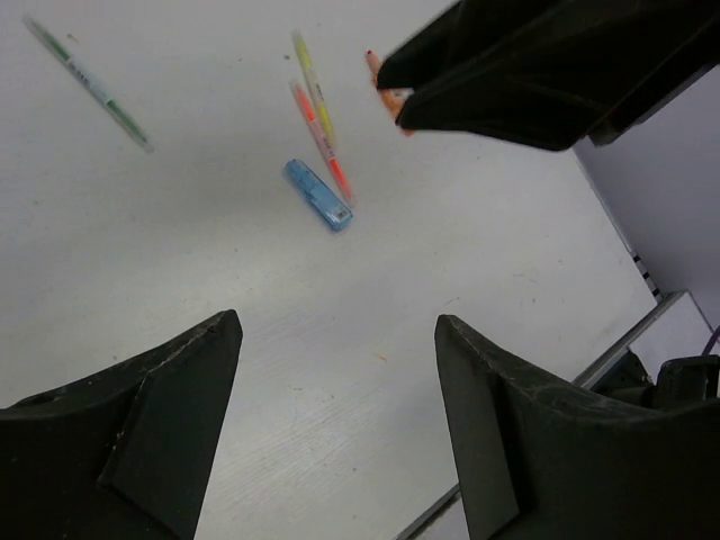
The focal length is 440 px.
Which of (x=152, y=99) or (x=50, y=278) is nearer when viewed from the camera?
(x=50, y=278)

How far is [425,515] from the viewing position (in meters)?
0.405

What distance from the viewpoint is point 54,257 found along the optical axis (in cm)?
33.9

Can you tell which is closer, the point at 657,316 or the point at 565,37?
the point at 565,37

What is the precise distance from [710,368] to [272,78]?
1.726 ft

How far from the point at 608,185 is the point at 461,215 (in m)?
0.342

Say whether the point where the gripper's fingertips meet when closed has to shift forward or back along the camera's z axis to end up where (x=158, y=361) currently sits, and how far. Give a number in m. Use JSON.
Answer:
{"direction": "back", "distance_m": 0.050}

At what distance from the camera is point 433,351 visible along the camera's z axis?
0.459 metres

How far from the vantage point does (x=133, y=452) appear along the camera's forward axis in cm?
8.1

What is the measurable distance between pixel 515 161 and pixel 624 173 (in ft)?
0.708

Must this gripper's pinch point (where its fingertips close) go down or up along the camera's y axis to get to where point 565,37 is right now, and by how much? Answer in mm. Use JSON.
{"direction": "up", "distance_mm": 89}

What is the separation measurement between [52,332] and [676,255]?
0.805m

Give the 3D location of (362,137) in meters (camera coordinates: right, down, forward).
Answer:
(0.013, -0.155, 0.501)

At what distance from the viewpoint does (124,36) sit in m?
0.416

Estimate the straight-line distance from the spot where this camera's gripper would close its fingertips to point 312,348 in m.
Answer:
0.263

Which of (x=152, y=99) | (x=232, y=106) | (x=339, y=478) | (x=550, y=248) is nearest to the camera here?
(x=339, y=478)

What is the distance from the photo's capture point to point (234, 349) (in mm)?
148

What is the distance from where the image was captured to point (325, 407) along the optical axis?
1.296 feet

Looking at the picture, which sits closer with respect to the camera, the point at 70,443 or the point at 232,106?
the point at 70,443

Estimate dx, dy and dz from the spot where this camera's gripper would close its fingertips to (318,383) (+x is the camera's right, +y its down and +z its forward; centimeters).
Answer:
(-2.4, 8.1, 25.0)

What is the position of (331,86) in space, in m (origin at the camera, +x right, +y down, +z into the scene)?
(-0.023, -0.216, 0.504)

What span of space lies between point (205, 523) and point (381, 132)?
426mm

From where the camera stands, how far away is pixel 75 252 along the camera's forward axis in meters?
0.346

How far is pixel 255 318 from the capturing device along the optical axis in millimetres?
392

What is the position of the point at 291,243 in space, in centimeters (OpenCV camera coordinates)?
(-5.8, -3.0, 42.7)

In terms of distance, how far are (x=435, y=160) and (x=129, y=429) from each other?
510mm

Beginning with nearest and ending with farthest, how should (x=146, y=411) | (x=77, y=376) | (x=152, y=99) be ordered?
(x=146, y=411) → (x=77, y=376) → (x=152, y=99)
